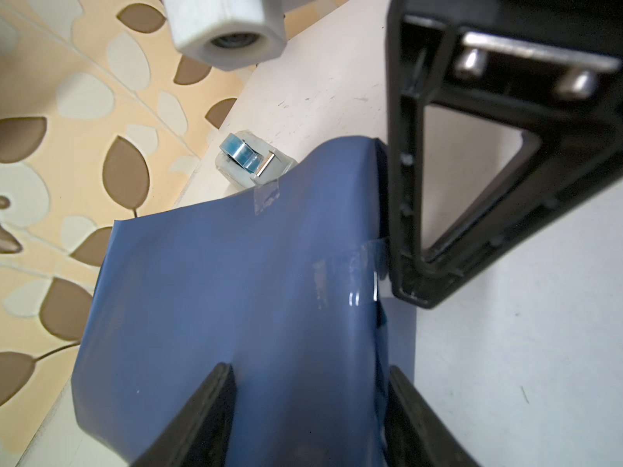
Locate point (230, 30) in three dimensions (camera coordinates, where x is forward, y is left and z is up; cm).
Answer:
(7.9, 2.5, 5.8)

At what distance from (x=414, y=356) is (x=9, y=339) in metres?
0.524

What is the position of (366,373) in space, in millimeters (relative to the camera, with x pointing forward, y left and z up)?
(78, -16, -39)

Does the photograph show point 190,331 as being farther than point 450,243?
Yes

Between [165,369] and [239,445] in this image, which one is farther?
[165,369]

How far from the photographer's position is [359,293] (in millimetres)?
87

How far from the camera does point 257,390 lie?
9.5 cm

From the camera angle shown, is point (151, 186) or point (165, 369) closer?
point (165, 369)

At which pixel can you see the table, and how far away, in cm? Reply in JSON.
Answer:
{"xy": [544, 364], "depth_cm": 10.8}

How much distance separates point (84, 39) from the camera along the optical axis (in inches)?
15.97

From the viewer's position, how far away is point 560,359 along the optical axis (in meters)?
0.106

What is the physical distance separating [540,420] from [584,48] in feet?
0.388

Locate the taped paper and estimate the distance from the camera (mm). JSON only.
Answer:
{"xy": [220, 304], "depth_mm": 127}

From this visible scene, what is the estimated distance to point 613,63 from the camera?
5.0 centimetres

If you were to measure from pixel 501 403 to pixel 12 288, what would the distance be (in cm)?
55.0

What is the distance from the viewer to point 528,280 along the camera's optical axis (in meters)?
0.124

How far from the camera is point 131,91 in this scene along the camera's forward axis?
1.497ft

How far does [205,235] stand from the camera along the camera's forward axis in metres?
0.161

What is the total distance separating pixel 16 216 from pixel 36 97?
0.525 ft
